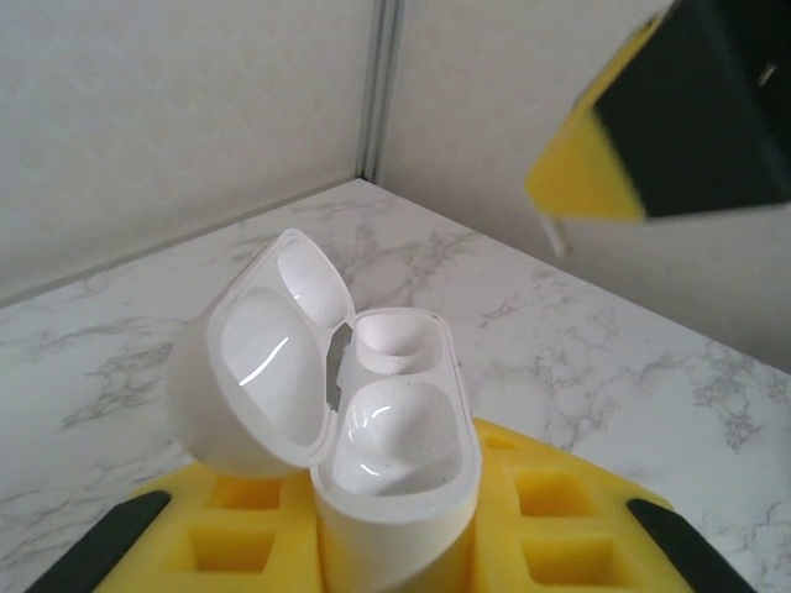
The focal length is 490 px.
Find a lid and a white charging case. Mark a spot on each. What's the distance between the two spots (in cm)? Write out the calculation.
Lid: pixel (251, 389), depth ~ 6.0 cm
White charging case: pixel (287, 382), depth ~ 6.7 cm
Gap across the image ~ 0.3 cm
Depth gap = 6.7 - 6.0 = 0.7 cm
Distance = sqrt(gap across the image**2 + depth gap**2) = sqrt(0.3**2 + 0.7**2) = 0.8 cm
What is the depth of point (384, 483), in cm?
6.1
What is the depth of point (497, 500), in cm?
6.4
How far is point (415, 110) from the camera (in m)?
0.796
